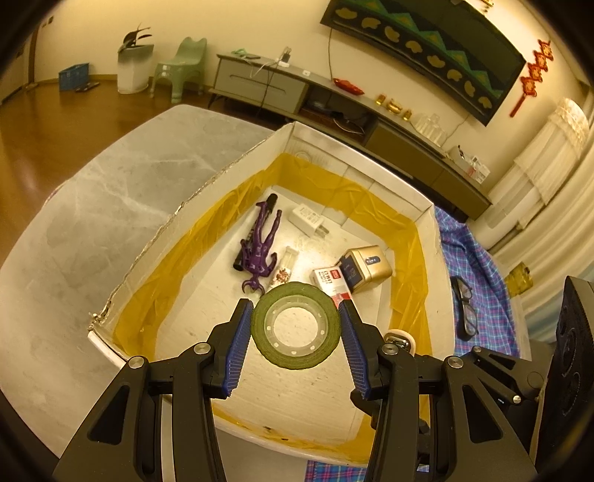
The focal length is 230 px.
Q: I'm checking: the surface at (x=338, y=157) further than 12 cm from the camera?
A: yes
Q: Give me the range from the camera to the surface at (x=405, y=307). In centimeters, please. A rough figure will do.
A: 23 cm
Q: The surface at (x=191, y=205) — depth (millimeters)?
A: 138 mm
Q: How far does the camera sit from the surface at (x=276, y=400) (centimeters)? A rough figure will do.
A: 18 cm
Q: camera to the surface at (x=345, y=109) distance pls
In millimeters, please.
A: 1387 mm
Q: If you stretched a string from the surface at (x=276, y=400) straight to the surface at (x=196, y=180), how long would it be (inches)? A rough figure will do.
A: 12 in
